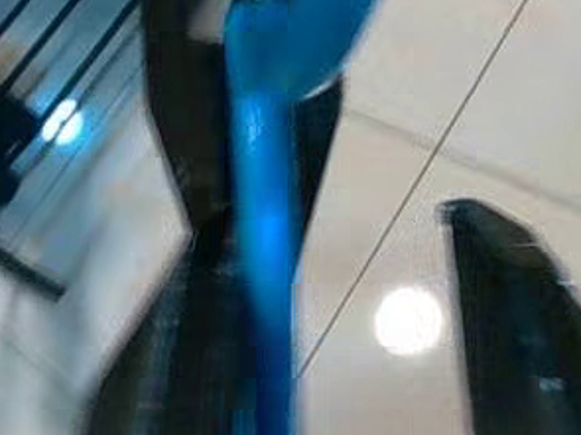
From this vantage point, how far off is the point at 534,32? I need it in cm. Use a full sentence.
From where the picture was taken, the point at 534,32 is about 116.8 centimeters away.

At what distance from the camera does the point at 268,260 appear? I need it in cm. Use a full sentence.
In camera coordinates, the point at 268,260 has a depth of 10.1 centimeters.

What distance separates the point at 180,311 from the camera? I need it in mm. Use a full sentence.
Relative to the camera, the point at 180,311 sits at a depth of 85 millimeters.

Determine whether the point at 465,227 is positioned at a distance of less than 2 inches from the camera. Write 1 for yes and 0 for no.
0

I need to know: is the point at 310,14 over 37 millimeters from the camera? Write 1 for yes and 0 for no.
1

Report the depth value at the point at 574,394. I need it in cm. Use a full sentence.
The point at 574,394 has a depth from the camera of 7.7 centimeters.

